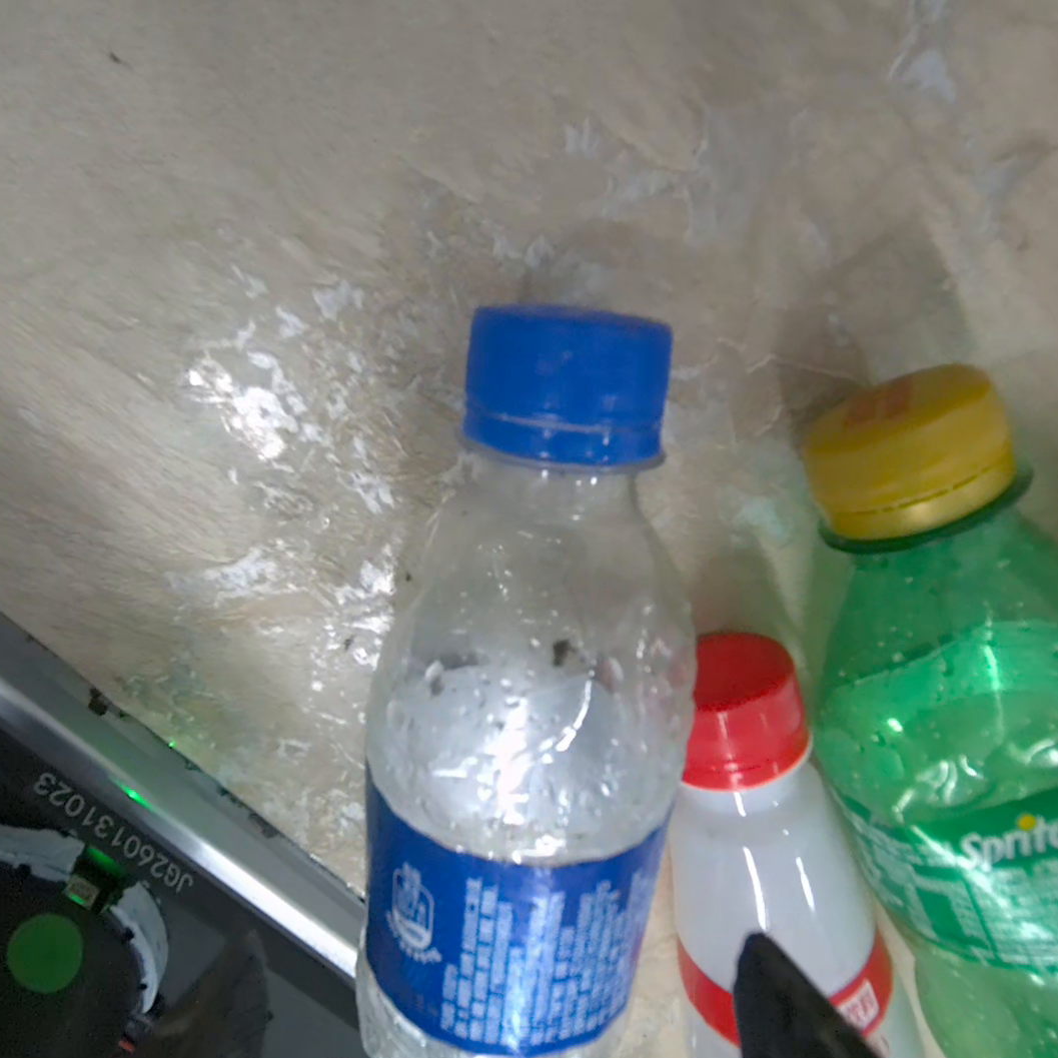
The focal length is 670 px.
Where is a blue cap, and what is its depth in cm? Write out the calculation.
Pixel: (567, 385)
Endpoints: (467, 375), (666, 396)
Size in the image = sqrt((666 - 467)^2 + (396 - 375)^2) = 200 px
Actual size ≈ 2.9 cm
Distance from the camera = focal length * actual size / size in the image = 670 * 2.9 / 200 = 9.7 cm
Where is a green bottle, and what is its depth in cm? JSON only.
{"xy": [1027, 732], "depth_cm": 10.9}
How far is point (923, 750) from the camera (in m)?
0.12
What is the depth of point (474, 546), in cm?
9.9
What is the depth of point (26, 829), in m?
0.15
